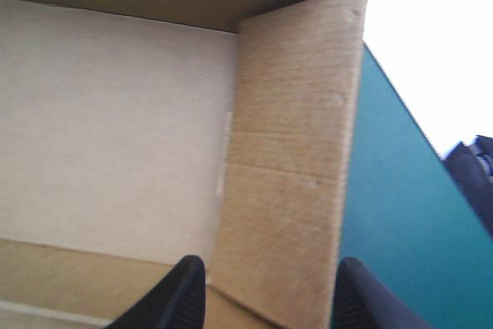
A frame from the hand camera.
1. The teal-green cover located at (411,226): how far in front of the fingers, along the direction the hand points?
0.162 m
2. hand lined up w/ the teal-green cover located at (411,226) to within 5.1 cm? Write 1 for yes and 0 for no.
0
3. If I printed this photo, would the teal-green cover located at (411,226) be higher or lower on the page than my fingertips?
higher
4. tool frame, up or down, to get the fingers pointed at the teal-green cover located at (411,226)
down
